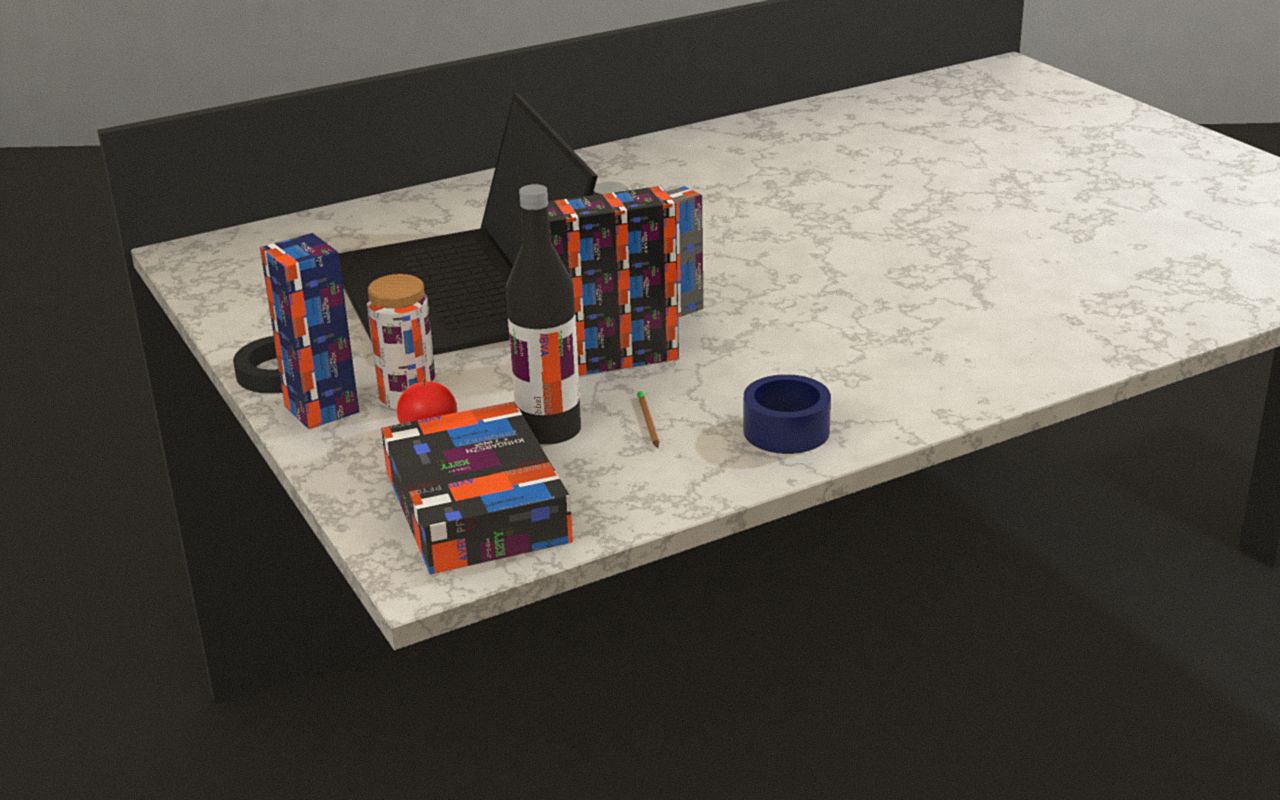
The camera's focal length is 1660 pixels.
| distance camera to the jar at (399, 335) (feet) | 6.3 |
| closest between point (489, 397) and the box at (476, 487) | box at (476, 487) |
| point (375, 357) distance from viewpoint (feet) | 6.5 |
| depth to point (544, 414) (feet) | 6.2 |
| dist the box at (476, 487) to point (544, 414) (feet) | 0.6 |
| depth at point (969, 330) (feet) | 7.0 |
| distance to point (469, 337) minus distance to point (350, 518) (feet) | 1.1 |
| point (707, 343) distance from lens (feet) | 7.0 |
